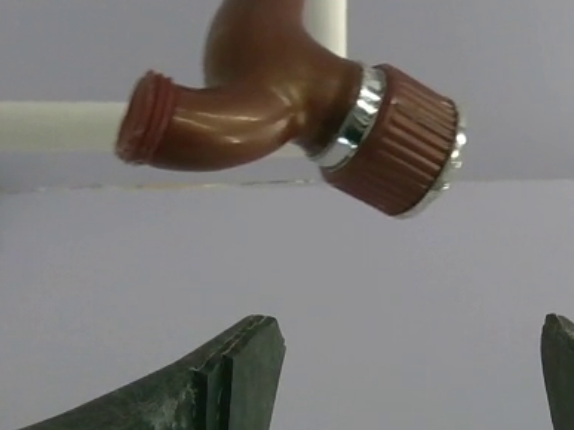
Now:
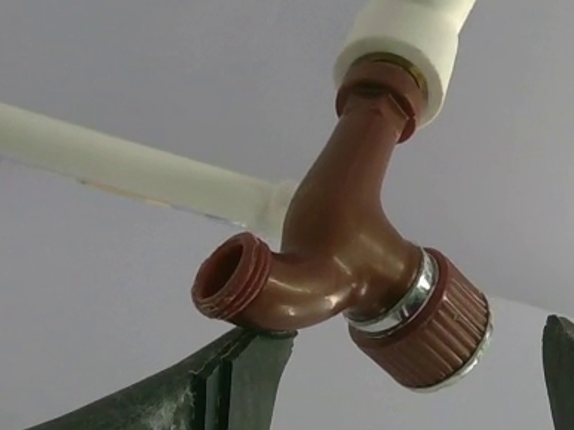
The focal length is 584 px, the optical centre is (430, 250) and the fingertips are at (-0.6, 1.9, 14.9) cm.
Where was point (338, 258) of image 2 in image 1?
[267, 84]
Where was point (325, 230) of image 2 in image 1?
[244, 60]
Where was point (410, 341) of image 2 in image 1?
[373, 159]
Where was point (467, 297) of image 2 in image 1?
[427, 100]
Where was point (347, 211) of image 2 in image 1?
[265, 39]
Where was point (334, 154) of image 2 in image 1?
out of view
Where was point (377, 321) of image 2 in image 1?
[331, 147]
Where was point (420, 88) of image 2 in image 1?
out of view
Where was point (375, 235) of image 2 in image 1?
[303, 56]
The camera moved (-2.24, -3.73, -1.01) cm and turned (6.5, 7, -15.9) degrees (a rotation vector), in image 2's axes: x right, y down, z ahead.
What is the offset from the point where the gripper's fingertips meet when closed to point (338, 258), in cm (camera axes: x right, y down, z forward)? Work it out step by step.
Match in image 1: (267, 84)
Lens distortion: small
With the camera's turn undone = (267, 84) rotated by (-6.5, -7, 15.9) degrees = (238, 100)
Disparity in y = 100 - 258 = -158 px
Pixels from centre = 100 - 250 = -150 px
Depth = (focal length * move down - pixels from centre * move ahead) / disparity = (584 * (-3.73) - (-150) * (-1.01)) / (-158) = (-2178.32 - 151.5) / (-158) = -2329.82 / (-158) = 14.7 cm
Right of the camera = (x - centre x) * depth / focal length = (338 - 430) * 14.7 / 584 = -2.3 cm
Down from the camera = (y - centre y) * depth / focal length = (258 - 250) * 14.7 / 584 = 0.2 cm
Offset = (right, down, depth) - fingertips = (-2.3, 0.2, 14.7) - (-0.6, 1.9, 14.9) = (-1.7, -1.7, -0.2) cm
Between the fingers? maybe
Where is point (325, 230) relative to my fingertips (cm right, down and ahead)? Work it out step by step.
Match in image 1: (244, 60)
Lens distortion: small
With the camera's turn undone = (244, 60) rotated by (-6.5, -7, 15.9) degrees = (223, 71)
Disparity in y = 71 - 230 = -159 px
Pixels from centre = 71 - 250 = -179 px
Depth = (focal length * move down - pixels from centre * move ahead) / disparity = (584 * (-3.73) - (-179) * (-1.01)) / (-159) = (-2178.32 - 180.79) / (-159) = -2359.11 / (-159) = 14.8 cm
Right of the camera = (x - centre x) * depth / focal length = (325 - 430) * 14.8 / 584 = -2.7 cm
Down from the camera = (y - centre y) * depth / focal length = (230 - 250) * 14.8 / 584 = -0.5 cm
Offset = (right, down, depth) - fingertips = (-2.7, -0.5, 14.8) - (-0.6, 1.9, 14.9) = (-2.1, -2.4, -0.1) cm
Between the fingers? no
